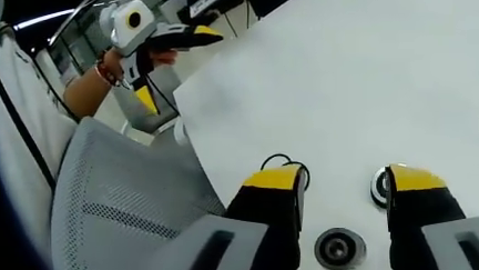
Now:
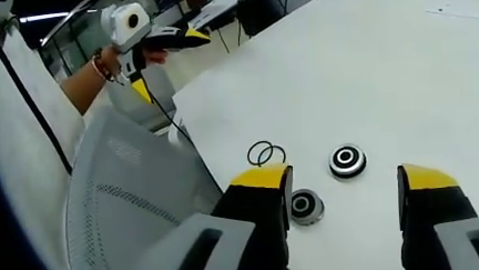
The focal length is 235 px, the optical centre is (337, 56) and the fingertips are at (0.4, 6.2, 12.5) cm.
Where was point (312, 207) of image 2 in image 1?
[351, 253]
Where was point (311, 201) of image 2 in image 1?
[350, 246]
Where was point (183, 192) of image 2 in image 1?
[178, 205]
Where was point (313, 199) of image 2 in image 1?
[353, 243]
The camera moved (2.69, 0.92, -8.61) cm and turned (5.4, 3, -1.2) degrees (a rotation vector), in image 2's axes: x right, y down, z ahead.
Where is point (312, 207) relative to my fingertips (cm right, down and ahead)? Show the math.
Match in image 1: (351, 253)
Lens distortion: too large to triangulate
Depth: about 20.9 cm
Right of the camera: about -2.7 cm
Down from the camera: about 15.8 cm
From the fingertips = (right, down, depth) - fingertips = (-2.7, 15.8, 20.9) - (0.4, 6.2, 12.5) = (-3.1, 9.6, 8.4) cm
Between the fingers? no
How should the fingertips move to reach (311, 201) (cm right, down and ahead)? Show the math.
Match in image 1: (350, 246)
Lens distortion: too large to triangulate
Depth: about 21.5 cm
Right of the camera: about -2.8 cm
Down from the camera: about 15.4 cm
From the fingertips = (right, down, depth) - fingertips = (-2.8, 15.4, 21.5) - (0.4, 6.2, 12.5) = (-3.2, 9.2, 9.0) cm
Between the fingers? no
